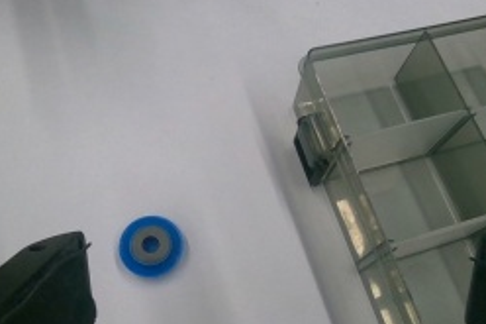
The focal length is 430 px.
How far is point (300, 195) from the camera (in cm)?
21.7
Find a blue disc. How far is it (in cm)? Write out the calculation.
Pixel: (149, 238)
Endpoints: (120, 246), (183, 246)
Apparent size = 183 − 120 = 63 px
True size ≈ 2.8 cm
Distance from the camera = focal length × true size ÷ apparent size = 430 × 2.8 ÷ 63 = 19.1 cm
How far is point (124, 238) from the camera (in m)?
0.19
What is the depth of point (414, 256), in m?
0.21
